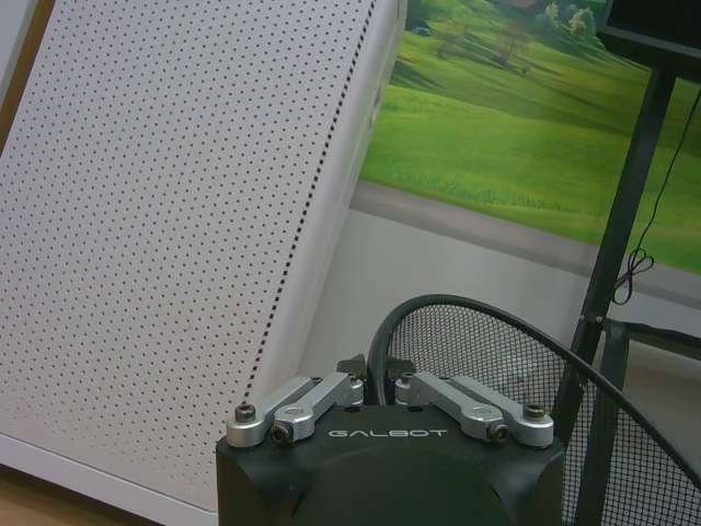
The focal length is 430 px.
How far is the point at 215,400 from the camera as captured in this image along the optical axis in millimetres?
653

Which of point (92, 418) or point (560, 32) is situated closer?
point (92, 418)

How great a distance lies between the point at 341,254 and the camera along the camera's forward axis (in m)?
1.17

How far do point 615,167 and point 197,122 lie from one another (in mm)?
1040

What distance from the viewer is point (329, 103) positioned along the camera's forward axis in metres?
0.67

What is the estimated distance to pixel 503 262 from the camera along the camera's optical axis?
114.0cm

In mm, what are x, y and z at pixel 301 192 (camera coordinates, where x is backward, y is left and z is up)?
(-663, 77, 117)

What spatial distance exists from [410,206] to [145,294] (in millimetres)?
723

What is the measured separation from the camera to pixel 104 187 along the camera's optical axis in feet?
2.25

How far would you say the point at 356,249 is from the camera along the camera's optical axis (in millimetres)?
1175

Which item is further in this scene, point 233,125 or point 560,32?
point 560,32

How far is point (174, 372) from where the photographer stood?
2.163 ft

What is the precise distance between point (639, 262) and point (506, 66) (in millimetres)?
626

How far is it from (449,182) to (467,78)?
295 millimetres

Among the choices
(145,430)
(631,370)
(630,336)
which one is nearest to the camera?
(145,430)

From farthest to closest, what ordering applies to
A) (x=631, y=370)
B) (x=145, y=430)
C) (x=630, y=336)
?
(x=631, y=370) > (x=630, y=336) > (x=145, y=430)

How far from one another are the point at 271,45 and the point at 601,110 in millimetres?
922

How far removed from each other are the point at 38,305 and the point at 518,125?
1.15 m

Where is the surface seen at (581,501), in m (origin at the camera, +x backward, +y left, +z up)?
(-0.797, -0.427, -0.434)

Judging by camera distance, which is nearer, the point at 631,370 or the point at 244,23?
the point at 244,23

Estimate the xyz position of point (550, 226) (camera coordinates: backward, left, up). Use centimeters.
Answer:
(-113.5, -52.5, 11.1)

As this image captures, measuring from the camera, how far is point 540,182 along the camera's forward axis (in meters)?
1.15

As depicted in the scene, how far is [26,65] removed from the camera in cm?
76.8
